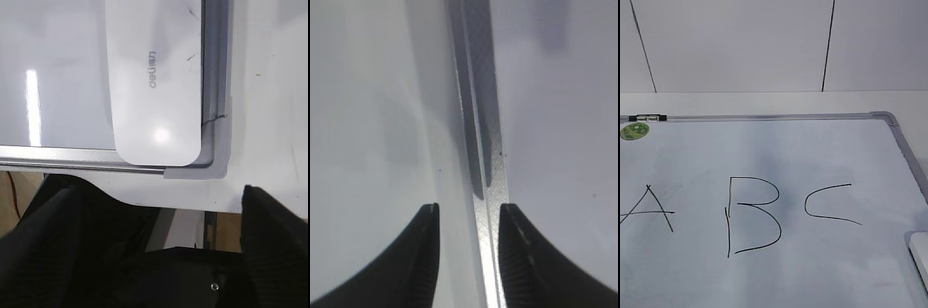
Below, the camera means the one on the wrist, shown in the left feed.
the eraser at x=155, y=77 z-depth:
20 cm.
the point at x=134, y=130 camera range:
22 cm.
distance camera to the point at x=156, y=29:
20 cm.
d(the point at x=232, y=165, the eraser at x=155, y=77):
10 cm.
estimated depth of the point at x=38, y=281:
8 cm.
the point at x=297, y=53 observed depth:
22 cm.
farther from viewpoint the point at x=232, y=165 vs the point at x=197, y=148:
The point at x=232, y=165.
